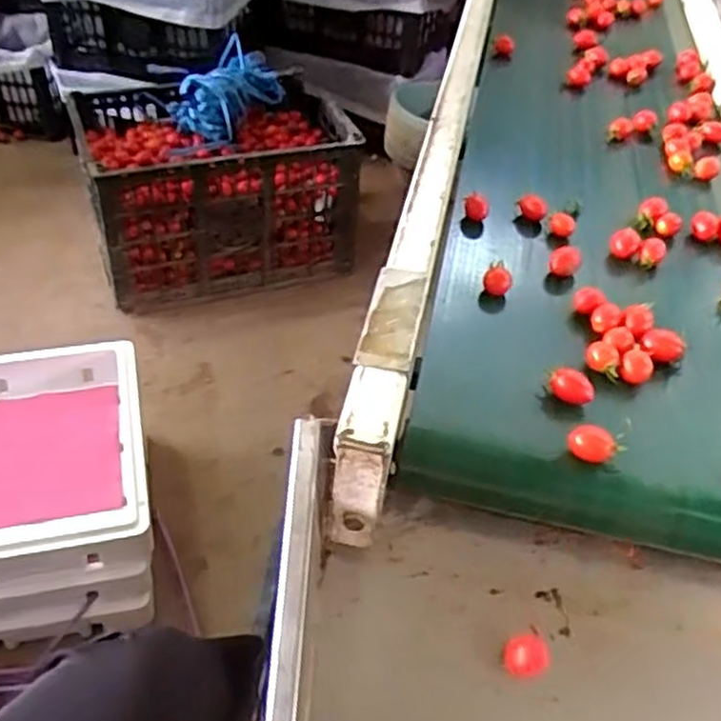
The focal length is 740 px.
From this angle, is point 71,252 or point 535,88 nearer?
point 535,88

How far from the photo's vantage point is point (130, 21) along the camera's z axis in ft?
4.88

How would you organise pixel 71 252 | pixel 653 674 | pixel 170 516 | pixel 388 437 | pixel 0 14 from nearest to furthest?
pixel 388 437 → pixel 653 674 → pixel 170 516 → pixel 71 252 → pixel 0 14

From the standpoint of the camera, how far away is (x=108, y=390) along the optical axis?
103.2cm

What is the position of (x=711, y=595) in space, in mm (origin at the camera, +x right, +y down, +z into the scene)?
(246, 165, 527)

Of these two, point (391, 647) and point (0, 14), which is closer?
point (391, 647)

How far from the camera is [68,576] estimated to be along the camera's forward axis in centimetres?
85.8

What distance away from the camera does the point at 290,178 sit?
1347 millimetres

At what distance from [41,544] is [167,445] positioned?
0.36 metres

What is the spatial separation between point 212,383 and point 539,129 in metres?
0.66

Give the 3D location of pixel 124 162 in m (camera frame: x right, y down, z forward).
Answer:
(-0.411, -0.344, 1.278)

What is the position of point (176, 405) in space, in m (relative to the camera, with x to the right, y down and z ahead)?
(-0.307, 0.075, 1.218)

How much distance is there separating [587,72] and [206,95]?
672 millimetres

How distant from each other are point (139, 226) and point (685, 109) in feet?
2.78

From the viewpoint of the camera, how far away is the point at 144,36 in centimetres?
156.6

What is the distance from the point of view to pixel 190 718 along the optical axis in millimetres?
434

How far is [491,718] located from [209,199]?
3.358ft

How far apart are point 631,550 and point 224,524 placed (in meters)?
0.63

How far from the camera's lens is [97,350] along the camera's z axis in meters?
1.05

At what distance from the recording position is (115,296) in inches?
53.27

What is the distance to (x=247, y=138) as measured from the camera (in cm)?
138.6

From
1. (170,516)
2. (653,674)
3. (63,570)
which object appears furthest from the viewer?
(170,516)

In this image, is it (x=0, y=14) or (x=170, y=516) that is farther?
(x=0, y=14)
